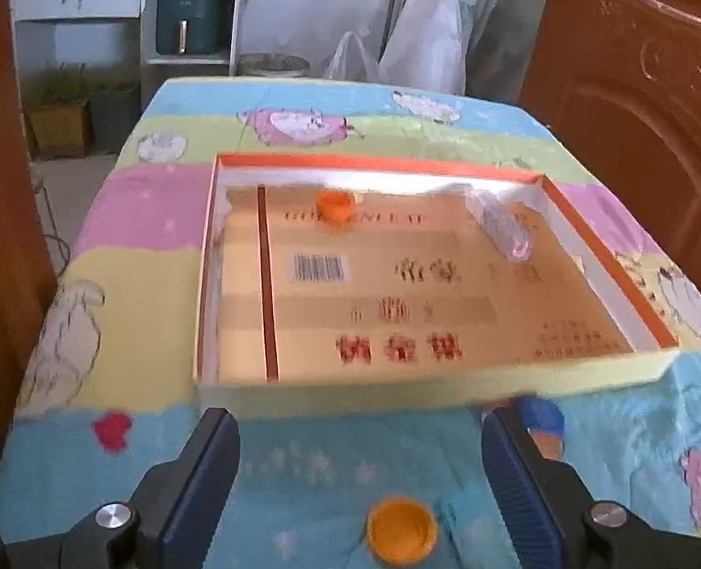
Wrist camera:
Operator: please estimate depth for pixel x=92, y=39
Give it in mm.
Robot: 1606
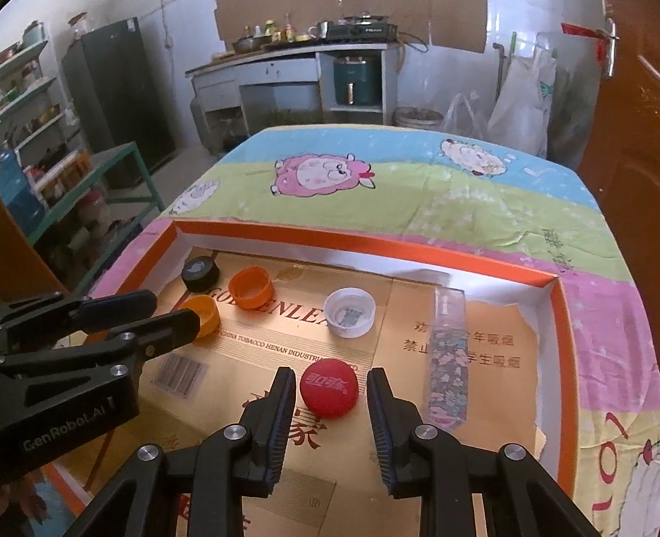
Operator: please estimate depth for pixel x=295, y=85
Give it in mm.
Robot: 1584
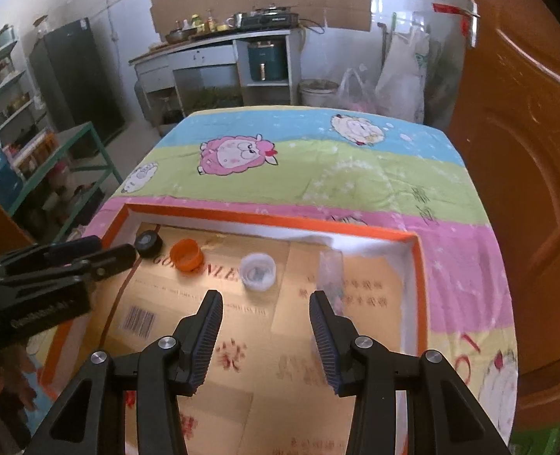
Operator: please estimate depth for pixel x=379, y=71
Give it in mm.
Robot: 1381
